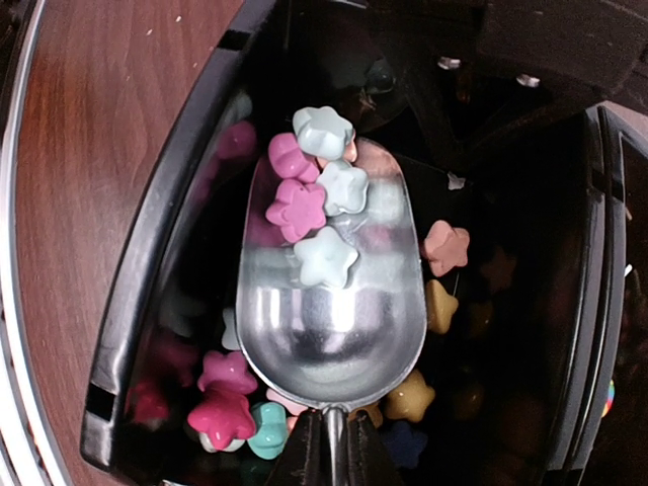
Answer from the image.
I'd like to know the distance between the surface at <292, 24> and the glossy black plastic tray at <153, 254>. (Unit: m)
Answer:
around 0.084 meters
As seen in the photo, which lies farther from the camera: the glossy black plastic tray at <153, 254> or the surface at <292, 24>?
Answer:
the surface at <292, 24>
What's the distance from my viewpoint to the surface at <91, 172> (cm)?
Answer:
around 16.1 centimeters
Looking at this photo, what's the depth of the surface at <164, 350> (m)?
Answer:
around 0.074 meters
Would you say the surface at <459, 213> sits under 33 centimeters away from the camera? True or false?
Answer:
true
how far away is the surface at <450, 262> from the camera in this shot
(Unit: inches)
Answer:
around 5.6 inches
